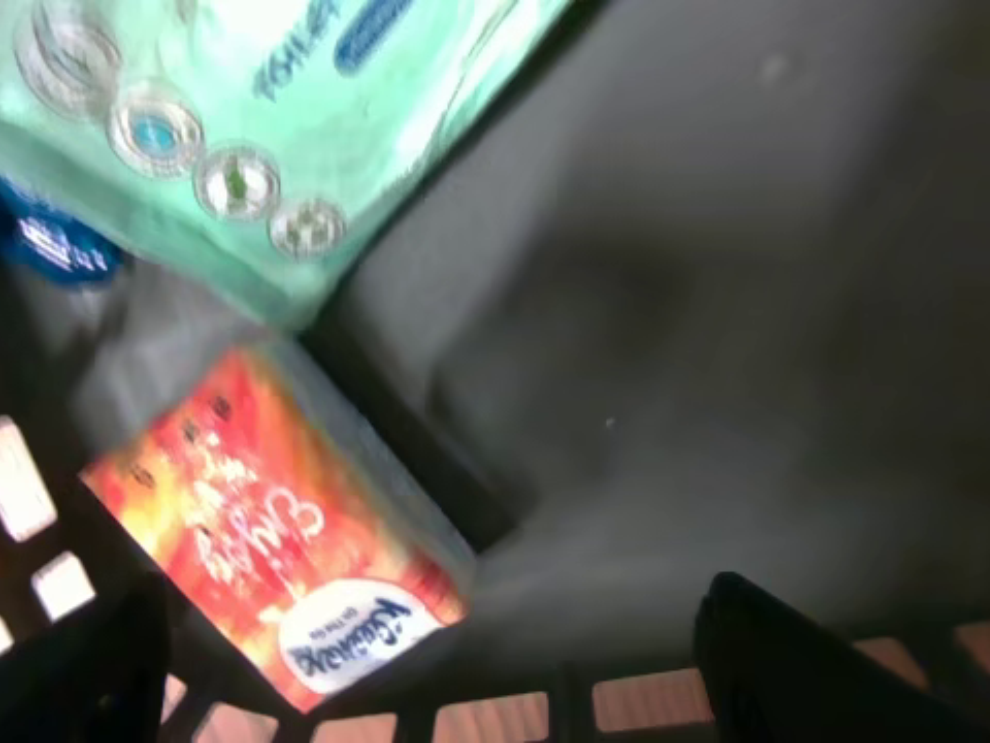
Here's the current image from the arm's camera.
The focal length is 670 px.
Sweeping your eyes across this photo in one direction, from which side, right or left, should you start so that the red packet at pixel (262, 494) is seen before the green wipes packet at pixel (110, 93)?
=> right
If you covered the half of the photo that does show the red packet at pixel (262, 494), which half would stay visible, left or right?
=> right
